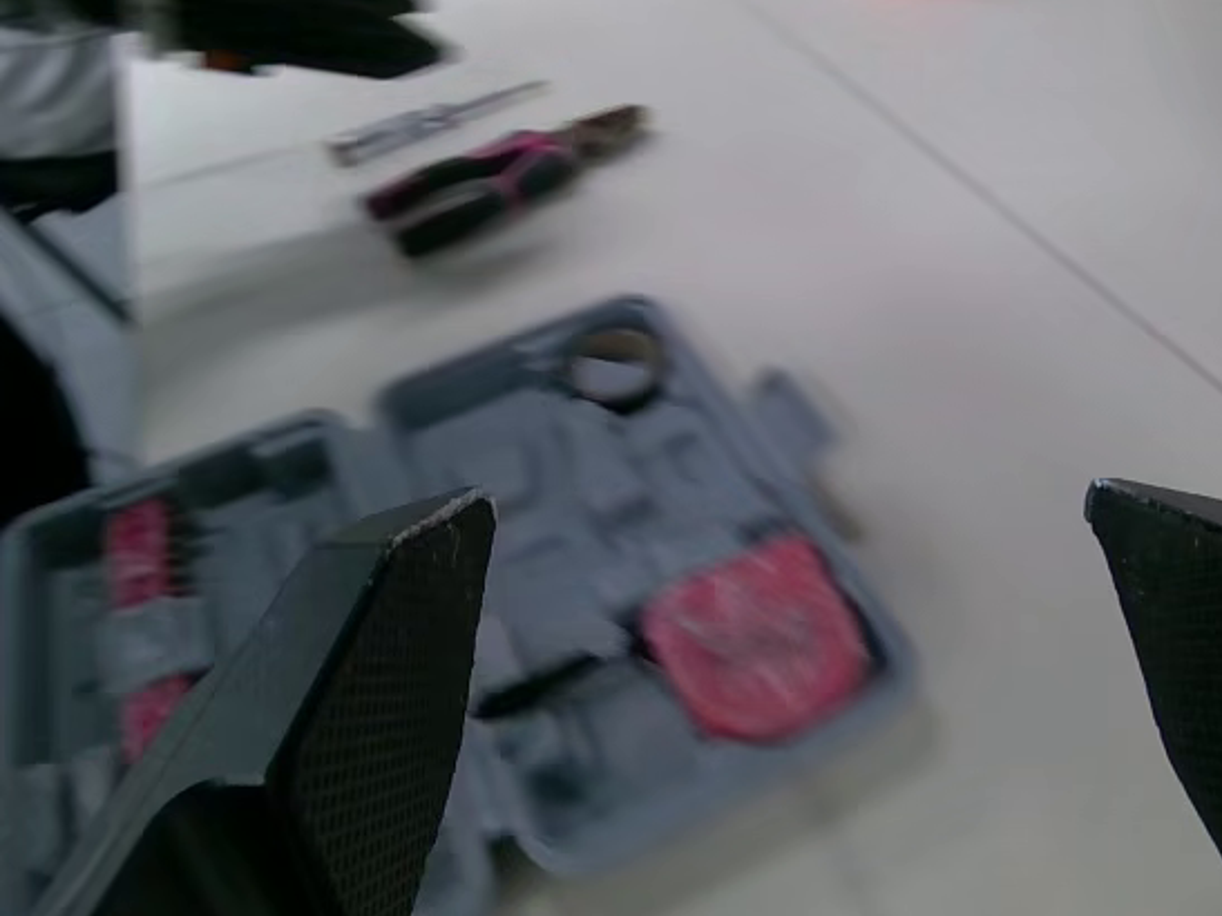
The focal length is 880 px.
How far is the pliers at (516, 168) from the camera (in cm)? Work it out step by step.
Physical size ≈ 14.8 cm
Opposite edges: (384, 229), (644, 109)
Size in pixels = sqrt((644 - 384)^2 + (229 - 109)^2) = 286 px
Distance = focal length * physical size / size in pixels = 880 * 14.8 / 286 = 45.5 cm
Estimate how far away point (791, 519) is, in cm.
28.8
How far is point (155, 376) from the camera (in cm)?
36.9
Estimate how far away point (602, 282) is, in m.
0.390
